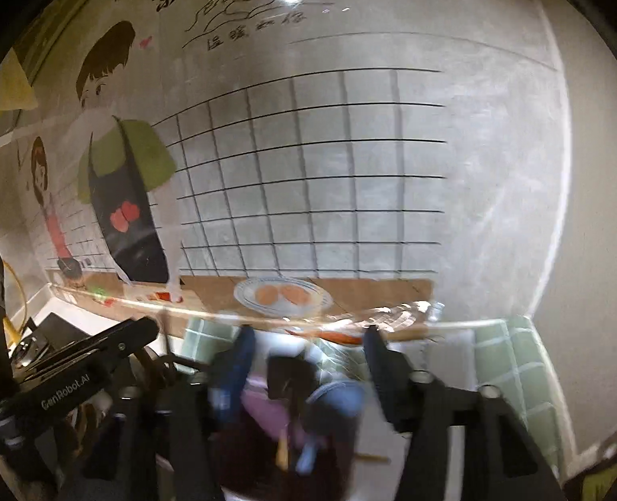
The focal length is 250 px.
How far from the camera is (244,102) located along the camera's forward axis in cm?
18.2

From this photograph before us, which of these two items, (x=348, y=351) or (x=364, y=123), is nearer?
(x=364, y=123)

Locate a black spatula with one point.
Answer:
(288, 378)

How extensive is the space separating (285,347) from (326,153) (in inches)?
8.32

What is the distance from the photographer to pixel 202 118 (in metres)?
0.195

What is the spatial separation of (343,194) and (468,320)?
0.199 meters

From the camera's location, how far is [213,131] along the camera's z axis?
200 millimetres

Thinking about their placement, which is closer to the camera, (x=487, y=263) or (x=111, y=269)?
(x=487, y=263)

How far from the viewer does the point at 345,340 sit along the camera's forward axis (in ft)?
0.830

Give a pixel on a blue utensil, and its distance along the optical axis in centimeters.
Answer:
(338,398), 11.5 centimeters

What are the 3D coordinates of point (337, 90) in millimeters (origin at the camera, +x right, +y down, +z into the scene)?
(23, -127, 164)

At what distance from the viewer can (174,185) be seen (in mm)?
236

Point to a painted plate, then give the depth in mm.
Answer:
(284,296), 271 mm

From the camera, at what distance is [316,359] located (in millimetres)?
261

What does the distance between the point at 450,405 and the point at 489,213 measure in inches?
7.35

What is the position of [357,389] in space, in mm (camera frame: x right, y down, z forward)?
(27, 74, 114)

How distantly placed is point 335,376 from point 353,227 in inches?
6.40

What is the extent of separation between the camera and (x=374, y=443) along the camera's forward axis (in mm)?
180

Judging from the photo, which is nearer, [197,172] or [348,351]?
[197,172]

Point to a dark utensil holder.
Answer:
[257,471]

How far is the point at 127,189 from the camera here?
0.829ft
